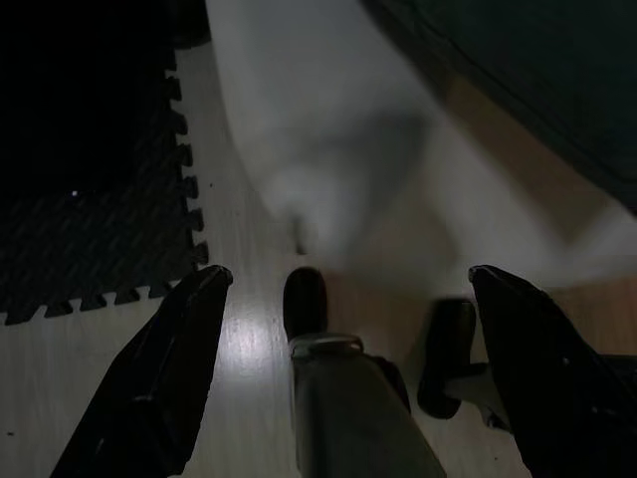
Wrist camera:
- Say the depth of pixel (221, 440). (Unit: cm)
- Pixel (221, 440) sits about 61.5cm away.
- please estimate depth for the black foam mat at (95, 249)
(Unit: cm)
- Estimated at 59.9cm.
- How far is pixel (331, 327) from me, looking through this camera in cm?
- Its depth is about 61.7cm.
- How far back from the lens is pixel (294, 263) in cm?
- Approximately 63.3cm.
- What is the direct line distance between pixel (276, 364) and the black foam mat at (95, 249) in cm?
- roughly 32.2cm
